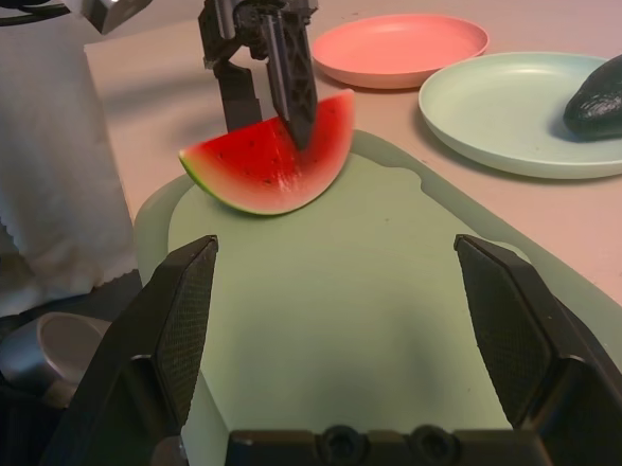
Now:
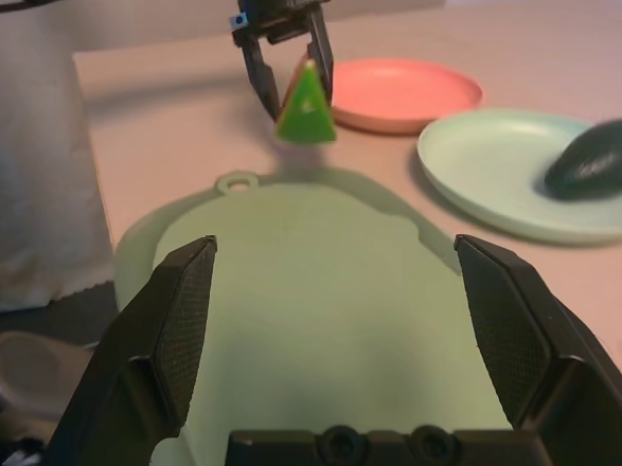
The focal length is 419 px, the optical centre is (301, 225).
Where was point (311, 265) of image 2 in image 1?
[315, 224]
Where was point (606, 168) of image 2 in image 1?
[616, 100]
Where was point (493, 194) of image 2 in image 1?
[499, 139]
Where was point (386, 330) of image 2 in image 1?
[389, 279]
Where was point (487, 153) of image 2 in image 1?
[495, 99]
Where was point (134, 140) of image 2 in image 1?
[143, 122]
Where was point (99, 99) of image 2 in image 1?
[109, 86]
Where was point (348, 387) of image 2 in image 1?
[352, 333]
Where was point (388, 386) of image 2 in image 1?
[391, 330]
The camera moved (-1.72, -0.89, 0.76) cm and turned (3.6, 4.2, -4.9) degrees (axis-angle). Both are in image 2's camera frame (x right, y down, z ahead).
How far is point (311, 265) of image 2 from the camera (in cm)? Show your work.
Match in image 1: (315, 224)
Lens distortion: small
Corrected for the turn = (315, 224) rotated by (-3.6, -4.2, 4.9) degrees = (283, 250)
Shift in x = 283 - 311 = -28 px
Pixels from centre = 283 - 301 = -18 px
Depth = (focal length * move right - pixels from centre * move ahead) / shift = (419 * (-1.72) - (-18) * 0.76) / (-28) = (-720.68 - (-13.68)) / (-28) = -707 / (-28) = 25.2 cm
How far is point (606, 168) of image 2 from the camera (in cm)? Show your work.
Match in image 1: (616, 100)
Lens distortion: small
Corrected for the turn = (616, 100) rotated by (-3.6, -4.2, 4.9) degrees = (574, 158)
Shift in x = 574 - 606 = -32 px
Pixels from centre = 574 - 301 = 273 px
Depth = (focal length * move right - pixels from centre * move ahead) / shift = (419 * (-1.72) - 273 * 0.76) / (-32) = (-720.68 - 207.48) / (-32) = -928.16 / (-32) = 29.0 cm
